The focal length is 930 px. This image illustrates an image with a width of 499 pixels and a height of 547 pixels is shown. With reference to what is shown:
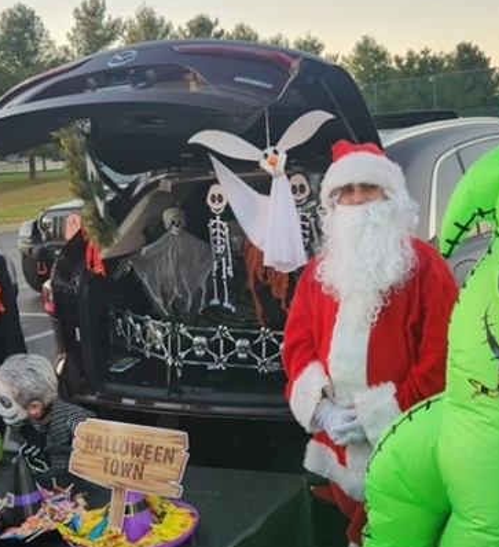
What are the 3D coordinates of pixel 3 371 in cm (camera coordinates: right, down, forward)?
(-78, 31, 291)

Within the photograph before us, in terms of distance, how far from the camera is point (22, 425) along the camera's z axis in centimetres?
289

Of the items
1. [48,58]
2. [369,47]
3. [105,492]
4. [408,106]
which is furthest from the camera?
[48,58]

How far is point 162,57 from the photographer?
10.5ft

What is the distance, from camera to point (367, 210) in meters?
2.95

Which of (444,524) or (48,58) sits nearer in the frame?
(444,524)

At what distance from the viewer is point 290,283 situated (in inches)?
160

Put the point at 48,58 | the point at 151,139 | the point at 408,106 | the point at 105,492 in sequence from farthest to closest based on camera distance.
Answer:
the point at 48,58 > the point at 408,106 > the point at 151,139 > the point at 105,492

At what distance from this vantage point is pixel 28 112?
10.4 ft

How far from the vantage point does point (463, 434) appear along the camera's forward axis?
1.90 m

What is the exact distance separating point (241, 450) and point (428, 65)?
43.7 meters

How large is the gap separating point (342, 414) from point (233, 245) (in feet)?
5.49

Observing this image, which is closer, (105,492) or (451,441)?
(451,441)

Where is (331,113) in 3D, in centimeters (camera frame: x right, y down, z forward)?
(29, -56, 337)

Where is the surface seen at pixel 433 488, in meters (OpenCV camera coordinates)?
(0.41, 0.47, 2.00)

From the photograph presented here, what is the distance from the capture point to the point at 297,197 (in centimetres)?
389

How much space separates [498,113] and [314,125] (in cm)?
2470

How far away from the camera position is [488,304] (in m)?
1.91

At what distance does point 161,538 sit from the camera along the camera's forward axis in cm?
227

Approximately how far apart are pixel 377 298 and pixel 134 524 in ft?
3.44

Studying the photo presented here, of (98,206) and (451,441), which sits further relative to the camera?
(98,206)

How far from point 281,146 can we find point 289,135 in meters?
0.07

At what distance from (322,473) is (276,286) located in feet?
4.34
